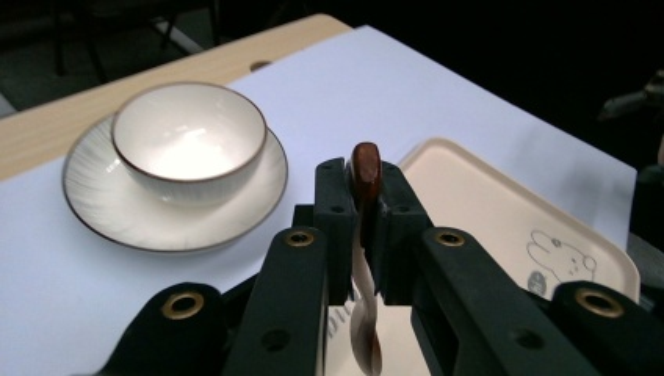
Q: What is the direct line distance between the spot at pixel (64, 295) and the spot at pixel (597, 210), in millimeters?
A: Around 566 millimetres.
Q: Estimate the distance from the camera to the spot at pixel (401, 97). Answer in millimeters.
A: Around 496 millimetres.
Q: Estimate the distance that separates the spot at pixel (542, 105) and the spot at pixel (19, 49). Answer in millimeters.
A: Around 1848 millimetres.
